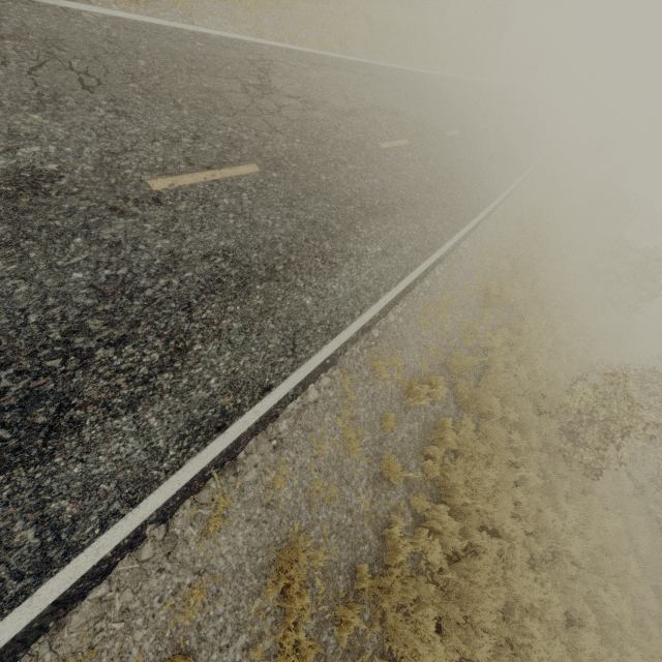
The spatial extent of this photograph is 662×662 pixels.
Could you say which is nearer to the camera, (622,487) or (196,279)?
(196,279)

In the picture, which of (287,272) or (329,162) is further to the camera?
(329,162)

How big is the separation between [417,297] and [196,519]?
21.9 feet

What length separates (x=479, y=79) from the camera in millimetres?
23953

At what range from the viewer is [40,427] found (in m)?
3.27

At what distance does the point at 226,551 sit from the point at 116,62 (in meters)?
7.69

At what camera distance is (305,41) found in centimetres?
1040

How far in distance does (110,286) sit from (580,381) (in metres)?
11.4

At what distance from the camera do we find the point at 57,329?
362 centimetres

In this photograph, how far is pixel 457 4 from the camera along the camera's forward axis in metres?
31.2

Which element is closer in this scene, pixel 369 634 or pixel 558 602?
pixel 369 634

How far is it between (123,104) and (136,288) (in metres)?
3.29

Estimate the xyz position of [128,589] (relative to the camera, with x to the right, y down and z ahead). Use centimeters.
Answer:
(-203, 260, 333)

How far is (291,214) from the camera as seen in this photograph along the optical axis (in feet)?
21.4

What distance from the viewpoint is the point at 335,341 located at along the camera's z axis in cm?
605

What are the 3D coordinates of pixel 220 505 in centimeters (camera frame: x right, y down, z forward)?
(-130, 205, 389)

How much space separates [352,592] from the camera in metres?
4.63

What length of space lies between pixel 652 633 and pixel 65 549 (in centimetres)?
1258

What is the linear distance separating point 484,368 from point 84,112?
983 cm

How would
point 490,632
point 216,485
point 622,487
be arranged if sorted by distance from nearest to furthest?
point 216,485
point 490,632
point 622,487

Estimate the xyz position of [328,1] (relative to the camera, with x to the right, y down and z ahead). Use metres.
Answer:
(-0.10, -12.50, 12.56)

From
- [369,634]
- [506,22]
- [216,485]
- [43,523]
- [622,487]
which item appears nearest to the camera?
[43,523]

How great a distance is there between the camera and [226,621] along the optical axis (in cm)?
370
